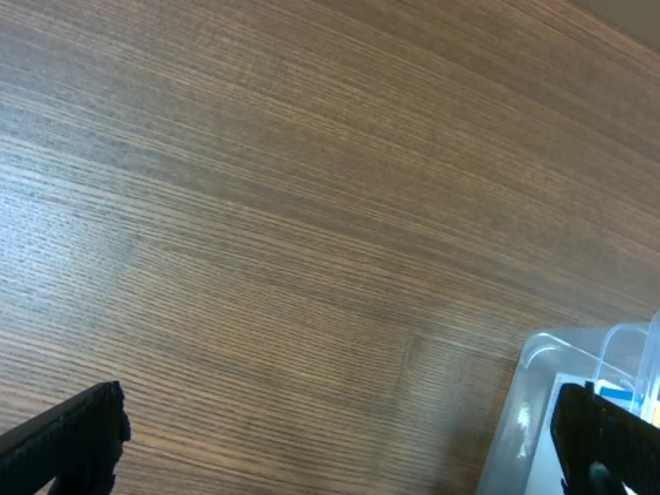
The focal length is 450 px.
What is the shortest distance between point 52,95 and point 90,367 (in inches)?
5.61

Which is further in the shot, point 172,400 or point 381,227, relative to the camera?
point 381,227

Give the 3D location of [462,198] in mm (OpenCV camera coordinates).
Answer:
(87, -32, 290)

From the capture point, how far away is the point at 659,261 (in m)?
0.324

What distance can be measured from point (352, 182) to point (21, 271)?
180 mm

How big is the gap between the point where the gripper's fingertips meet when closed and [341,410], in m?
0.164

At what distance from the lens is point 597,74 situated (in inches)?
13.30

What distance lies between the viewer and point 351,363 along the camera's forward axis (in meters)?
0.255

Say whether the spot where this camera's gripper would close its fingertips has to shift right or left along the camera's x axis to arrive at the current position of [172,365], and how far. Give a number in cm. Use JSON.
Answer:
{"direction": "left", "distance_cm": 8.3}

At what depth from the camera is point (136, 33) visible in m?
0.252

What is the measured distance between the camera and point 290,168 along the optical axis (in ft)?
0.864

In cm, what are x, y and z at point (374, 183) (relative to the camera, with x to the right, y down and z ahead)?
(2.8, -4.0, 27.6)

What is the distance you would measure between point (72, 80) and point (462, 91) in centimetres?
23.8

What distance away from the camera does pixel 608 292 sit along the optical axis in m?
0.308

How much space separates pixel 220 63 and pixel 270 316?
5.89 inches

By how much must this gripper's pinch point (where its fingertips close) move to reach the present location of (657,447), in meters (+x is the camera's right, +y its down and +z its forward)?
(0.047, -0.004, -0.031)

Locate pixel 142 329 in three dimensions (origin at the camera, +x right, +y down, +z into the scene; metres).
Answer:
(-0.096, 0.042, 0.230)

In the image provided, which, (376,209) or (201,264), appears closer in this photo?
(201,264)

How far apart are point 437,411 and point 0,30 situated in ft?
1.041

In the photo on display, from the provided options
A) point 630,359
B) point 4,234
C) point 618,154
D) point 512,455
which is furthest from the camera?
point 618,154

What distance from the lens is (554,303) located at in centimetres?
29.6

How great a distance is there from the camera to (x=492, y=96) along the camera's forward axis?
1.014 feet

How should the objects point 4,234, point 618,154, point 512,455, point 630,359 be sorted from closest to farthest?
1. point 630,359
2. point 4,234
3. point 512,455
4. point 618,154

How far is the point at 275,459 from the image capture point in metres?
0.237

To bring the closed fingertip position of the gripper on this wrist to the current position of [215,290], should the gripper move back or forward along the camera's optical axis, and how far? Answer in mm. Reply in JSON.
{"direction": "forward", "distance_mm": 147}

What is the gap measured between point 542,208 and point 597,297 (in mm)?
74

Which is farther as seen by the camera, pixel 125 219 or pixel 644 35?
pixel 644 35
